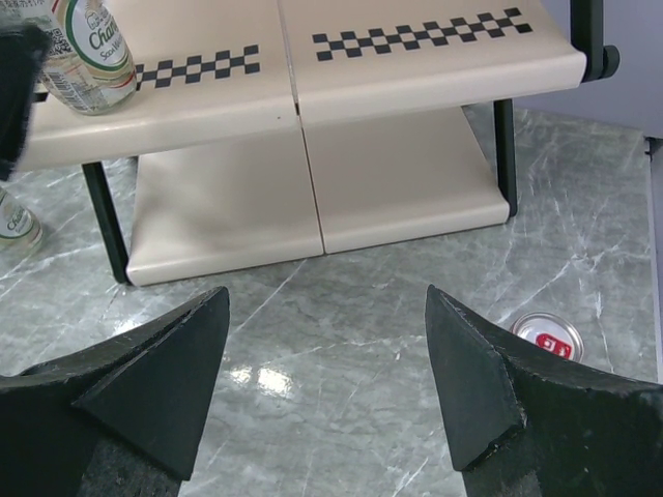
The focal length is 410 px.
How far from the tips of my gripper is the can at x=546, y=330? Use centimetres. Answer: It's 37.9 centimetres.
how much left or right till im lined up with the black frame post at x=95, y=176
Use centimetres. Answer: 26.5 centimetres to the left, more or less.
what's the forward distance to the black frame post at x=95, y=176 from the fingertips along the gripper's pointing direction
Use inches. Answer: Roughly 10.2 inches ahead of the tips.
